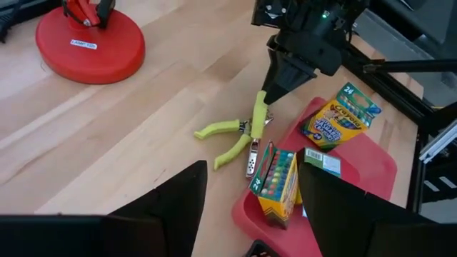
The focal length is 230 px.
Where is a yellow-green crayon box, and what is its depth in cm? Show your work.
Location: (343, 118)
Opposite edges: (315, 142), (367, 97)
Apparent size = √((367 − 315)² + (142 − 97)²) = 69 px
Actual size ≈ 11.5 cm
Distance from the camera = focal length × actual size / apparent size = 230 × 11.5 / 69 = 38.3 cm
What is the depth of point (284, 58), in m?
0.297
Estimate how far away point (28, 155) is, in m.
0.278
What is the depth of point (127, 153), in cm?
32.0
